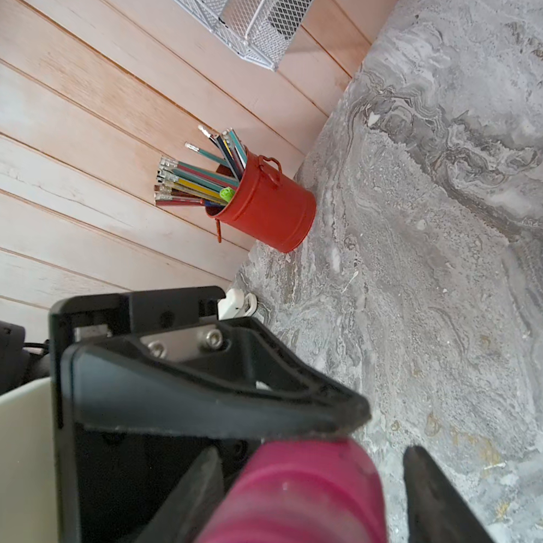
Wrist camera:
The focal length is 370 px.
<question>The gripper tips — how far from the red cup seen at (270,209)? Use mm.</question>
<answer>approx. 386 millimetres</answer>
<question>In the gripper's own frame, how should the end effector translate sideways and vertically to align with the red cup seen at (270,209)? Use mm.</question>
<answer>left: 62 millimetres, down: 63 millimetres</answer>
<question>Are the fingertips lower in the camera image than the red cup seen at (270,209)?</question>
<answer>yes</answer>
